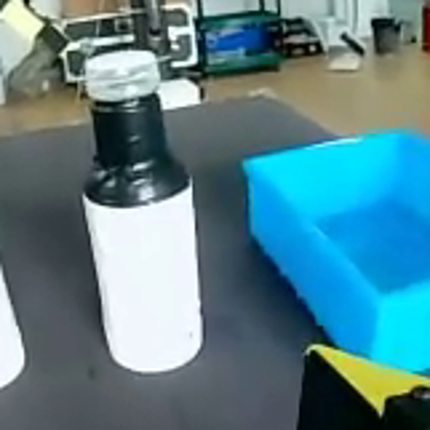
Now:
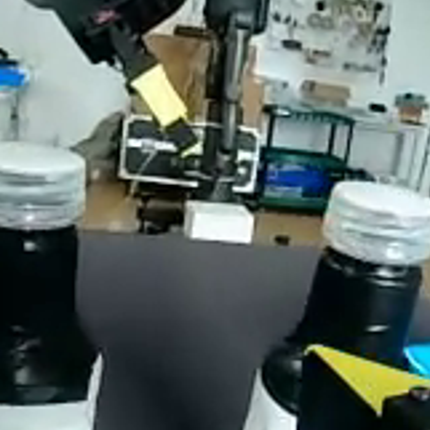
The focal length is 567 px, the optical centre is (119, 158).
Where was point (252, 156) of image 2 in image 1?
[187, 30]
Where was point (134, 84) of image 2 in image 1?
[0, 15]
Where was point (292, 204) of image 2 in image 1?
[239, 66]
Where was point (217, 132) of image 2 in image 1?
[143, 16]
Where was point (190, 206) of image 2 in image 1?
hidden
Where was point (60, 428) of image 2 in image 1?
out of view
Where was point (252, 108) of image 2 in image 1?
out of view
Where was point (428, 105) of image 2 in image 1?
out of view
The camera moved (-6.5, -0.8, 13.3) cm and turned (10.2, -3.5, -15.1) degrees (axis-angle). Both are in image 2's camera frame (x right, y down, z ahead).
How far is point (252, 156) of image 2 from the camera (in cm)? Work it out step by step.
Match in image 1: (187, 30)
Lens distortion: small
With the camera's turn undone = (187, 30) rotated by (-10.2, 3.5, 15.1) degrees = (238, 157)
Disparity in x = 238 − 252 = -14 px
Pixels from centre = 238 − 119 = 119 px
Depth = (focal length × move right − pixels from centre × move ahead) ÷ disparity = (567 × (-6.5) − 119 × 13.3) ÷ (-14) = (-3685.5 − 1582.7) ÷ (-14) = -5268.2 ÷ (-14) = 376.3 cm
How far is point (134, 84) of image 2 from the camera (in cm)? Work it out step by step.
Match in image 1: (0, 15)
Lens distortion: too large to triangulate
Depth by eye ≈ 40.6 cm
